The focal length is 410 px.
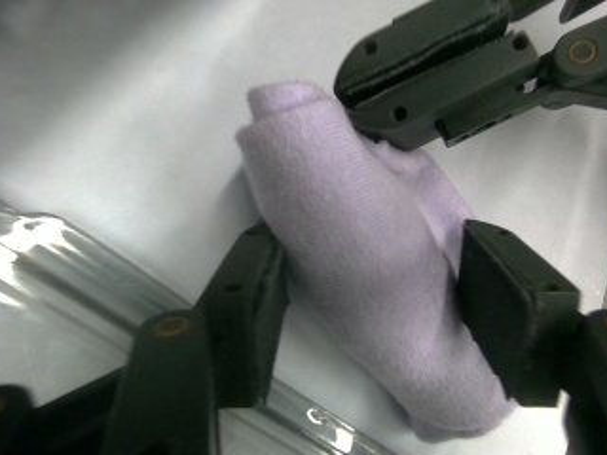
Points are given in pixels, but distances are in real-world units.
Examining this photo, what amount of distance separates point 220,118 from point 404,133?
0.050m

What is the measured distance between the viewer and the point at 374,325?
0.078m

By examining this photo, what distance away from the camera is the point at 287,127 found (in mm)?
70

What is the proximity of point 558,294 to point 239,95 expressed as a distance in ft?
0.301

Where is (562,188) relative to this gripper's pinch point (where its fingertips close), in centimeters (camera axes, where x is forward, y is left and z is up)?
(5.8, -9.5, 2.4)

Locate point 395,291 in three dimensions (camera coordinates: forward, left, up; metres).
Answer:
(0.076, -0.017, -0.012)

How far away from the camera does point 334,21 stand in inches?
5.32

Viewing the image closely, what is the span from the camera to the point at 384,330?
7.8 centimetres

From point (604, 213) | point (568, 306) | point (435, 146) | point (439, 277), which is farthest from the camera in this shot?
point (604, 213)

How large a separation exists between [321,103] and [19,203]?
66mm

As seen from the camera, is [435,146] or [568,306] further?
[435,146]

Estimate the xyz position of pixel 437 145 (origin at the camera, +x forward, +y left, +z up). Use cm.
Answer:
(14.3, -4.8, 2.9)

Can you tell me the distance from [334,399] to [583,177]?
156 mm

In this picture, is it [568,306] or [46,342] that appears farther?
[46,342]

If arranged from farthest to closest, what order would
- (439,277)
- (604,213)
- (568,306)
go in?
(604,213)
(439,277)
(568,306)

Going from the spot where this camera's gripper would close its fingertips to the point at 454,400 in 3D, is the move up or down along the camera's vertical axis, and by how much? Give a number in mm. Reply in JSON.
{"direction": "down", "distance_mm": 28}

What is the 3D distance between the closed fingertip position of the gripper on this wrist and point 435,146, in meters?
0.054

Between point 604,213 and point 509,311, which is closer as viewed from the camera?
point 509,311

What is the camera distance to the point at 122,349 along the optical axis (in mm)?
90

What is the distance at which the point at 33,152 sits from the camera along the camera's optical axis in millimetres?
92

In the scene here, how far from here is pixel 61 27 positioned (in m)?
0.100

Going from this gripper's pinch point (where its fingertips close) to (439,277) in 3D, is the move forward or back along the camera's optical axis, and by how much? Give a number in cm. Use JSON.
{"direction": "back", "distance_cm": 3.1}

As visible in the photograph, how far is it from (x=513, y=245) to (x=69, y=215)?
3.63 inches

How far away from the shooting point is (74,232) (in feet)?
0.298

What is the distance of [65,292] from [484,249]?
0.278ft

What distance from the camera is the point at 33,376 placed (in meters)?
0.084

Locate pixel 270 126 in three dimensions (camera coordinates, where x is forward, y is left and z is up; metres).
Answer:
(0.070, 0.005, 0.017)
